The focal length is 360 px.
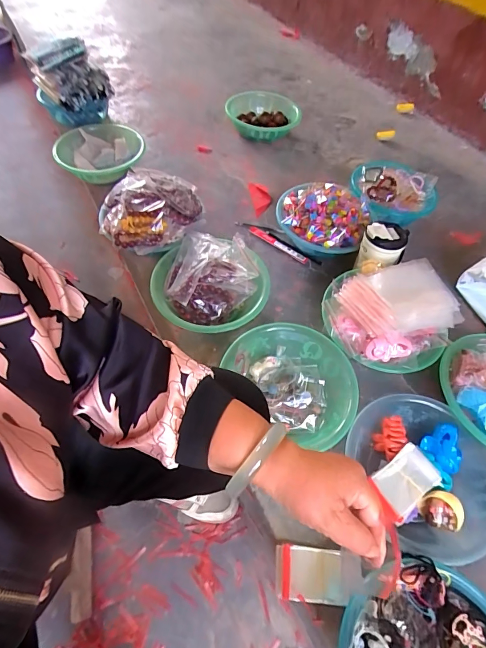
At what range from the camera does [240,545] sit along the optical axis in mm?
692

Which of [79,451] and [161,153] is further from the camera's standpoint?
[161,153]

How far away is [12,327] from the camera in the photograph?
0.787ft

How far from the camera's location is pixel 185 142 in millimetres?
1136

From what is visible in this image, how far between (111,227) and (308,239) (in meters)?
0.44

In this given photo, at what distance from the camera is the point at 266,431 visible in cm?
31.3

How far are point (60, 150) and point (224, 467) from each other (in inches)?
43.54

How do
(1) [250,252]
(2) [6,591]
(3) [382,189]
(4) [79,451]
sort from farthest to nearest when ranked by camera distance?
1. (3) [382,189]
2. (1) [250,252]
3. (4) [79,451]
4. (2) [6,591]

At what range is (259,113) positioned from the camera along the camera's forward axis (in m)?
1.25

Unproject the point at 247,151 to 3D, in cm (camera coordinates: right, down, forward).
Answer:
(1.4, -58.2, 120.0)

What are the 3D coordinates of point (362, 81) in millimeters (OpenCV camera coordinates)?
(533, -1084, 1594)

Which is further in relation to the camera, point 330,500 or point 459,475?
point 459,475

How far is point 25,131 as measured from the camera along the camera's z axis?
5.060 feet

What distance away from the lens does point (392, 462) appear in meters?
0.57

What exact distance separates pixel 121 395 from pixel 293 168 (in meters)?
1.05

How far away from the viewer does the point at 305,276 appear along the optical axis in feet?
2.80

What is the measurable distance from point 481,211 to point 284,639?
1.13m

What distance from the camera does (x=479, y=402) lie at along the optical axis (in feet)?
1.97

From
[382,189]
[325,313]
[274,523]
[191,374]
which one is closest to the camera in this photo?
[191,374]

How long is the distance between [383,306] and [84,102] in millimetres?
1165

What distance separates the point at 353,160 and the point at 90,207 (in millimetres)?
930

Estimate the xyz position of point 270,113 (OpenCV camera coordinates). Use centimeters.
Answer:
(9.6, -74.1, 125.2)

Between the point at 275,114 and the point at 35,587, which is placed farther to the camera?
the point at 275,114
